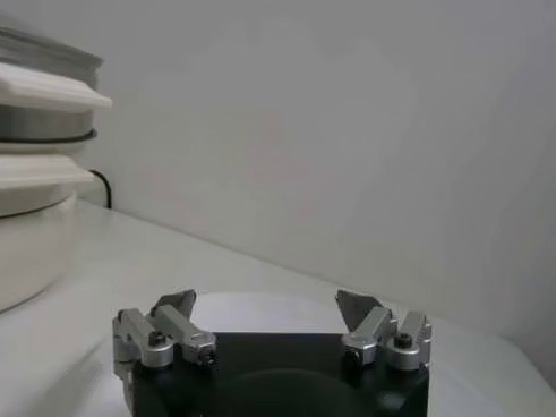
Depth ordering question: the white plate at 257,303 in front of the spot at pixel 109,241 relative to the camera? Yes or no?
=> yes
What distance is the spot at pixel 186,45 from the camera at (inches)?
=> 20.8 in
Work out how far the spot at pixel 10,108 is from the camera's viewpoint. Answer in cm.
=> 23.0 cm
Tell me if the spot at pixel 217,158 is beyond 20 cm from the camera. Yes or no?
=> yes
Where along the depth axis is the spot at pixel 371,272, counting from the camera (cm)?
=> 51.0 cm
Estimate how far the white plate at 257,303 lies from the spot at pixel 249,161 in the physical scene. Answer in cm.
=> 22.0 cm
